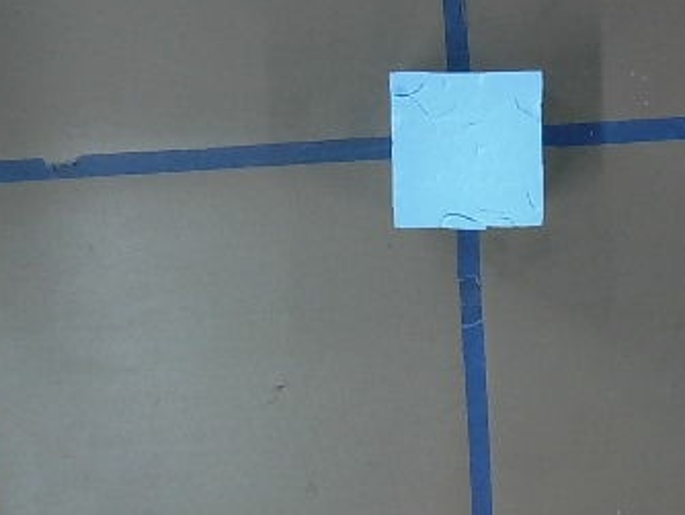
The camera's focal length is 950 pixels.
1. Tell me the distance from the viewpoint to pixel [111, 458]. I need it in millimetres. No need to be exact. Use a full sentence.
From the viewpoint of this photo, pixel [111, 458] is 472 millimetres away.
2. What's the z-distance of pixel [587, 460] from the camera, in millimetres? No need to be exact. Tell me briefly.
Along the camera's viewing axis, pixel [587, 460] is 447 millimetres out.
3. Straight-line distance, pixel [320, 56] to pixel [111, 458], in millimetres? No need to be exact. Tell me briefly.
The estimated distance from pixel [111, 458] to pixel [320, 56] is 217 millimetres.
4. Estimate the distance between the camera and pixel [27, 468]. I need it in millimetres. No need to be exact. Tell me briefly.
Pixel [27, 468] is at a depth of 477 millimetres.
5. So how far is pixel [27, 468] from pixel [398, 446], in millimetres? No need to be exact. Use a full sentence.
A straight line from pixel [27, 468] to pixel [398, 446] would be 181 millimetres long.
6. How far away does pixel [173, 214] sit from the point where this was shot, in millimetres? No need to be exact. Use a full sentence.
Seen from the camera, pixel [173, 214] lies at a depth of 451 millimetres.
7. Distance, pixel [173, 214] to pixel [587, 460], in millimetres? No need to be exact. Use a full sentence.
Taking depth into account, pixel [173, 214] and pixel [587, 460] are 228 millimetres apart.
8. Compute the depth of pixel [398, 446] in camera coordinates. I need it in millimetres. No need to be exact. Tell me briefly.
Pixel [398, 446] has a depth from the camera of 456 millimetres.
